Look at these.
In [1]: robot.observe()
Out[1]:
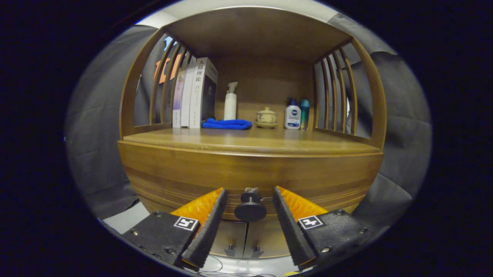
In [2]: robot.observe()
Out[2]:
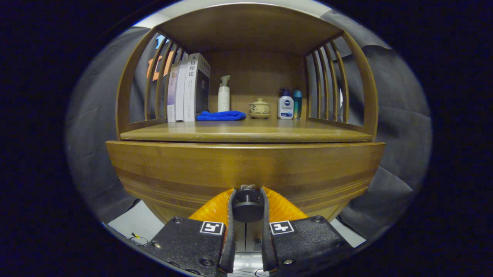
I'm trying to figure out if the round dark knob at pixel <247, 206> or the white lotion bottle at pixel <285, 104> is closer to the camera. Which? The round dark knob
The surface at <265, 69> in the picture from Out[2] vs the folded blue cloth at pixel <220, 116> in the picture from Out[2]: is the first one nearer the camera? No
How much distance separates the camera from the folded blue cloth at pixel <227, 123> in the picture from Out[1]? Approximately 356 millimetres
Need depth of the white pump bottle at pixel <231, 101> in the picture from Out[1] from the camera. Approximately 432 millimetres
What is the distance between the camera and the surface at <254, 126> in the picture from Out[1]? Approximately 467 millimetres
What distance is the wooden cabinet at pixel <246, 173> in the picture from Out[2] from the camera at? Approximately 142 millimetres
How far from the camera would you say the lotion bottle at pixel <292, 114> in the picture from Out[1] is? Approximately 436 millimetres
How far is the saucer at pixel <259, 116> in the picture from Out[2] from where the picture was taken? Approximately 421 millimetres
